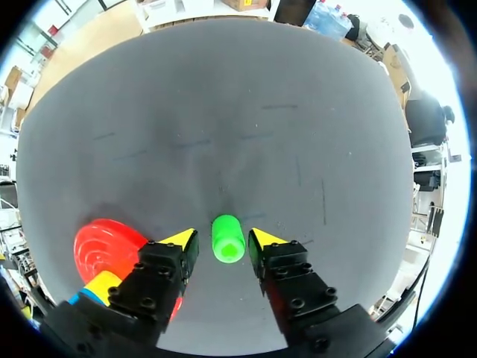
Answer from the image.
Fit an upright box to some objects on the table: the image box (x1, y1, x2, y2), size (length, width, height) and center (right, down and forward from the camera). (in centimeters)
- green cylinder: [212, 215, 245, 263]; [2.6, 2.2, 5.4]; [-0.9, 4.5, 12.6] cm

